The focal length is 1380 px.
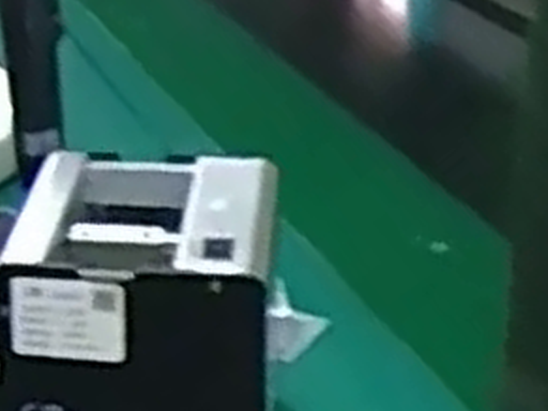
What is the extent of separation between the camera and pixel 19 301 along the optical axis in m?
0.621

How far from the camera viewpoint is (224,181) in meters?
0.691

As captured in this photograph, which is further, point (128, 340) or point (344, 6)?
point (344, 6)

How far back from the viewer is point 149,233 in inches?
26.87

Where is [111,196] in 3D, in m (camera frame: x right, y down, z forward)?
(-0.086, -0.005, 0.732)

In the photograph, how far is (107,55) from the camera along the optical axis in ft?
4.432

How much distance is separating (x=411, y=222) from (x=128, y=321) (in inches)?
21.49

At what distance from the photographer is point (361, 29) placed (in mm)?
2331

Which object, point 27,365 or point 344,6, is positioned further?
point 344,6

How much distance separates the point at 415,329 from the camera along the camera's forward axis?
113.6 cm

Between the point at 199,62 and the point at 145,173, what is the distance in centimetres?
67.0

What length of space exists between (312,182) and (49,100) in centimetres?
41.2

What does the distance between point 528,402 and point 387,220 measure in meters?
0.503

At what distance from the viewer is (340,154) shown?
1.203m

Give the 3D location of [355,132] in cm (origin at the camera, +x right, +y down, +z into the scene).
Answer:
(7.0, -6.4, 121.3)

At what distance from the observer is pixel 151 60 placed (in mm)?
1360

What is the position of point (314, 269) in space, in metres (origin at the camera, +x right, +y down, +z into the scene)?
(0.029, 0.047, 1.042)

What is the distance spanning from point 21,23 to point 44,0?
19mm

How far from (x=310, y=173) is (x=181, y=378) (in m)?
0.573

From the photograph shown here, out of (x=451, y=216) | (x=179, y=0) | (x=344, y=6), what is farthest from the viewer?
(x=344, y=6)

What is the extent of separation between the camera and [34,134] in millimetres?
826

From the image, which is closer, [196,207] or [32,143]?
[196,207]

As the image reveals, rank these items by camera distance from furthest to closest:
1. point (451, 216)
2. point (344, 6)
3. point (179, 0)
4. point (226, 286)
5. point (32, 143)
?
point (344, 6), point (179, 0), point (451, 216), point (32, 143), point (226, 286)
